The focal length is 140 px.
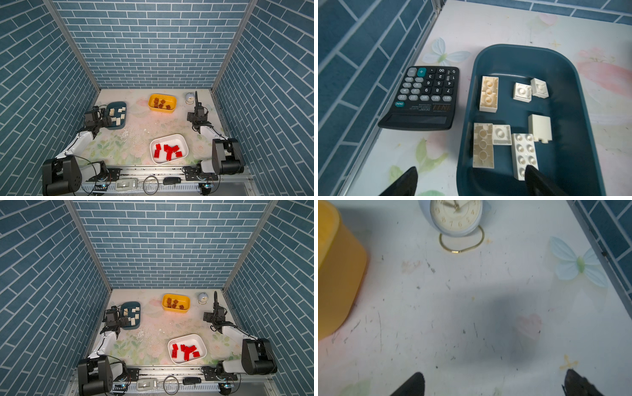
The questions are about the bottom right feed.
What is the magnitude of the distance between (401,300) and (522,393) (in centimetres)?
19.4

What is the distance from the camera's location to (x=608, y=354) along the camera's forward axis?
17.8cm

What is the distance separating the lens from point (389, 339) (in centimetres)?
19.6

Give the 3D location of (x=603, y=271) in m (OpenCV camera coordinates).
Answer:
(0.221, -0.042, 0.224)

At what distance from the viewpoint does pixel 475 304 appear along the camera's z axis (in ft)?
0.684

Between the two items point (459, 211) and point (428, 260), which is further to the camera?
point (428, 260)

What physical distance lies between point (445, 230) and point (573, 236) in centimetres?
23.4

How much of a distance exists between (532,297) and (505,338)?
7.3cm

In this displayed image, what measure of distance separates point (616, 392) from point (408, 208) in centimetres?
42.0

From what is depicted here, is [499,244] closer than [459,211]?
No

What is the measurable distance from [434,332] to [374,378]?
78 millimetres

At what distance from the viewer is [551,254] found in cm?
23.9

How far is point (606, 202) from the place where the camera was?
0.274 m

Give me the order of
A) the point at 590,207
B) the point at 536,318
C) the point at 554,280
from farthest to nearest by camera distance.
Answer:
the point at 590,207
the point at 554,280
the point at 536,318

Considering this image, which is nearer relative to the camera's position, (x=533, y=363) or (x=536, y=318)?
(x=533, y=363)

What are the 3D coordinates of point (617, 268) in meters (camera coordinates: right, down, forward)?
(0.299, -0.057, 0.269)

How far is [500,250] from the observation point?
0.243 metres

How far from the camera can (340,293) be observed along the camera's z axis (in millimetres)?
184

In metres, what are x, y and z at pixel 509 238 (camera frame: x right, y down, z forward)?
(0.063, -0.101, 0.252)

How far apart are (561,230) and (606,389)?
0.248 meters

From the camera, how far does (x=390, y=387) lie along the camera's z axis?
176 mm

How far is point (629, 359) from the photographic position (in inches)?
6.90

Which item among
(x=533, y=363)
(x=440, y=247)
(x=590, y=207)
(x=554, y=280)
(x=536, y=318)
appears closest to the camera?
(x=533, y=363)
